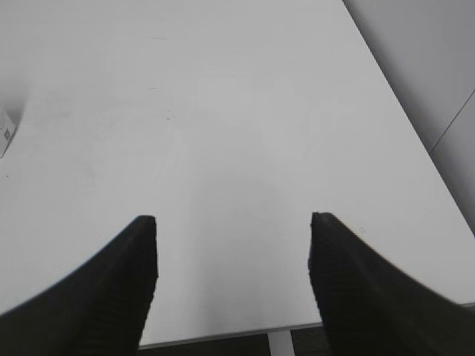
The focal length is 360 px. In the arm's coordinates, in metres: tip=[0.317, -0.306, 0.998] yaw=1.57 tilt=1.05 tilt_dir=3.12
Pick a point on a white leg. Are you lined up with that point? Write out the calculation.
White leg: pixel (280, 343)
Spot straight below the gripper: below the image
Gap right in the image: about 0.052 m
Gap up in the image: about 0.011 m
Image right, in the arm's axes = (cos(yaw), sin(yaw)) = (cos(1.57), sin(1.57)) = (0.001, 1.000)
Image up, in the arm's axes = (-sin(yaw), cos(yaw)) = (-1.000, 0.001)
Move = gap right * image right + gap up * image up = 0.052 * (0.001, 1.000) + 0.011 * (-1.000, 0.001) = (-0.011, 0.052) m
Goal = tip + move = (0.317, -0.306) + (-0.011, 0.052) = (0.306, -0.254) m
Length of the move = sqrt((-0.011)^2 + 0.052^2) = 0.053 m
Lined up (within 0.02 m)? 0.053 >= 0.02, so no
